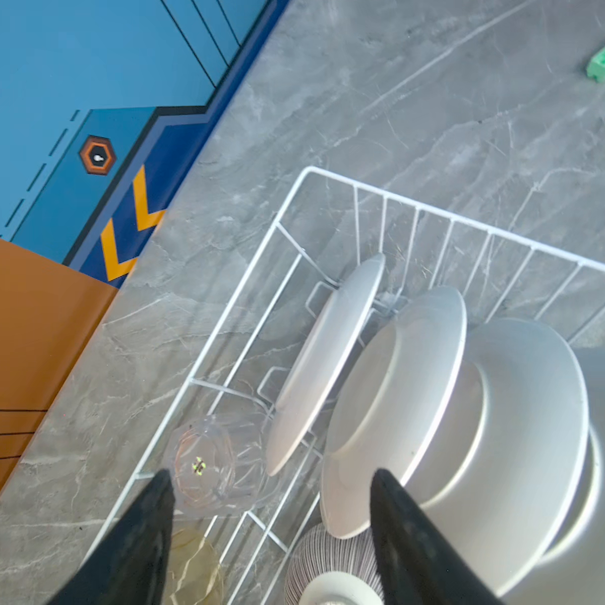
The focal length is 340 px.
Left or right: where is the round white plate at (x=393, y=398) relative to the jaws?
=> The side of the gripper that the round white plate at (x=393, y=398) is on is the right.
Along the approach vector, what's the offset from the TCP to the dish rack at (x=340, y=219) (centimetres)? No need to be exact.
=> The along-axis distance from the fingertips to the dish rack at (x=340, y=219) works out to 33 cm.
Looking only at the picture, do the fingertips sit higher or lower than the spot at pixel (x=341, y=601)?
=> The fingertips are higher in the picture.
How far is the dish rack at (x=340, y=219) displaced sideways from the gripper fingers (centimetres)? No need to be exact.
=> Centering the tool tip on the dish rack at (x=340, y=219) calls for a sideways translation of 8 cm right.
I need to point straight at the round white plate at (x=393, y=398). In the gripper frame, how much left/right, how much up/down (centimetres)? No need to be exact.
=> The in-plane displacement from the gripper axis to the round white plate at (x=393, y=398) amounts to 7 cm right and 5 cm down.
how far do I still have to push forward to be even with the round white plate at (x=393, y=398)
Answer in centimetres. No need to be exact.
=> Projected onto the approach axis, the distance from the fingertips to the round white plate at (x=393, y=398) comes to 9 cm.
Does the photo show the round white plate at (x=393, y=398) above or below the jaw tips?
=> The round white plate at (x=393, y=398) appears above the jaw tips in the photo.
